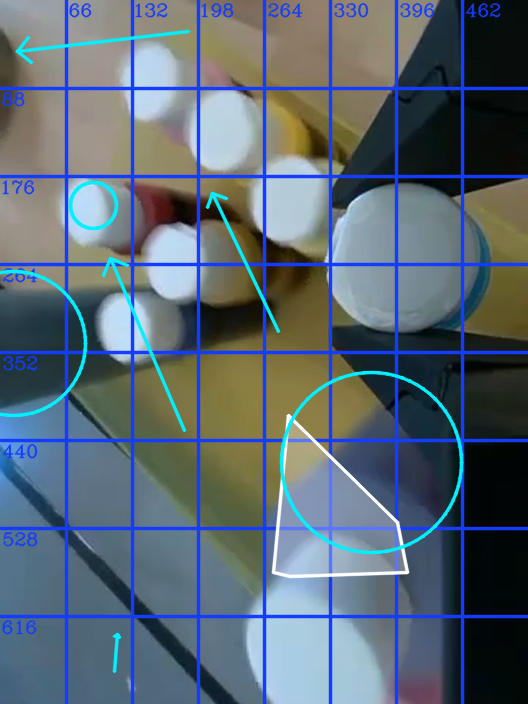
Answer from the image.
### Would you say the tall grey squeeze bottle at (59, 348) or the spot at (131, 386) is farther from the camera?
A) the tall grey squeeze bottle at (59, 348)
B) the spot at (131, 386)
B

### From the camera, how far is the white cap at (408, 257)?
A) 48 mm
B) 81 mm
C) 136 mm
B

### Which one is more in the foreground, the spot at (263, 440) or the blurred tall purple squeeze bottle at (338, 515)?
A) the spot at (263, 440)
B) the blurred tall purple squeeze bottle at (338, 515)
B

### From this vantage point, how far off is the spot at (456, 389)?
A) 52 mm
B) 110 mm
A

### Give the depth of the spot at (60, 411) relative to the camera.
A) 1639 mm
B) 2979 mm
A

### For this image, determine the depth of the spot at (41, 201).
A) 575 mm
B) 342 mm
B

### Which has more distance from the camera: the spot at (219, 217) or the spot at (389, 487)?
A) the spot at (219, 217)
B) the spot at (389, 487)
A

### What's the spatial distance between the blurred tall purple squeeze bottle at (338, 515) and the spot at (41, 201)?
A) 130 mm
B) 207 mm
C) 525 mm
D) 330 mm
D

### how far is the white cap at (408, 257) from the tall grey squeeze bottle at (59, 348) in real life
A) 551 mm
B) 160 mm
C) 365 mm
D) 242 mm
B

